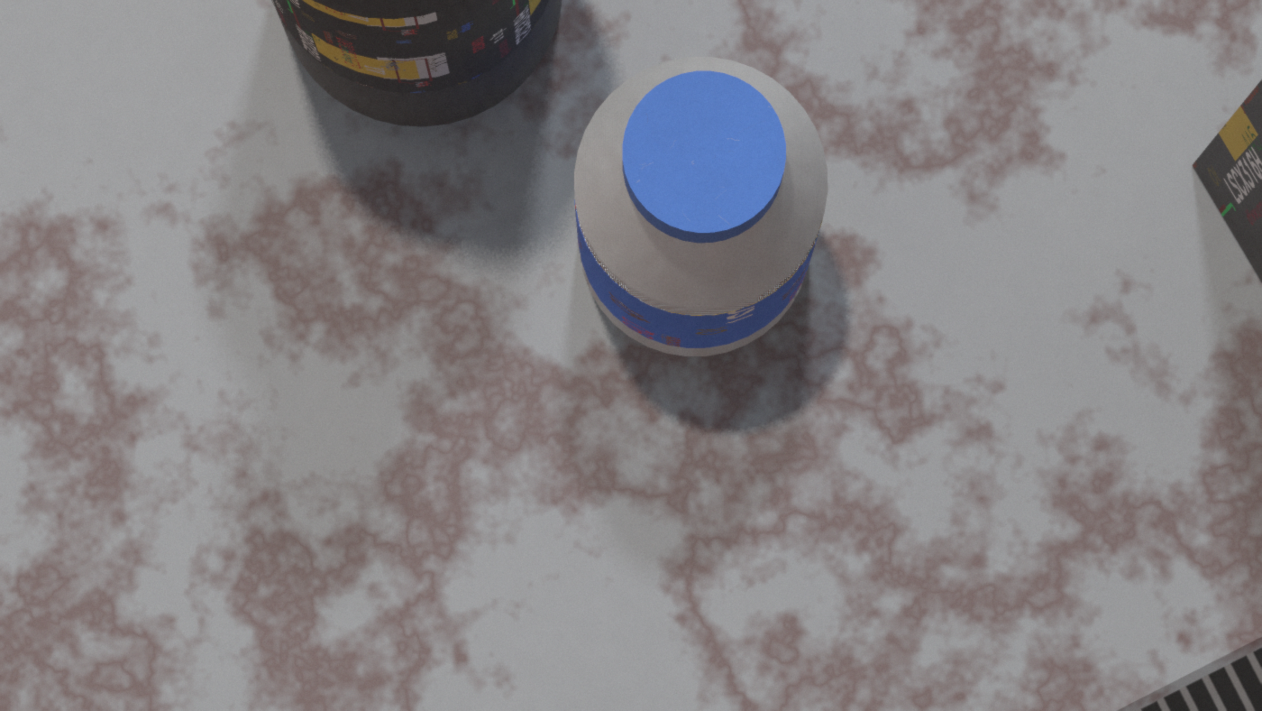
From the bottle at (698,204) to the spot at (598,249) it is 3.8 centimetres.
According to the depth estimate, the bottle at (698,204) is 77.1 centimetres from the camera.
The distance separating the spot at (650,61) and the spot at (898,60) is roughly 5.2 centimetres.
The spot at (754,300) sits 81.1 centimetres from the camera.
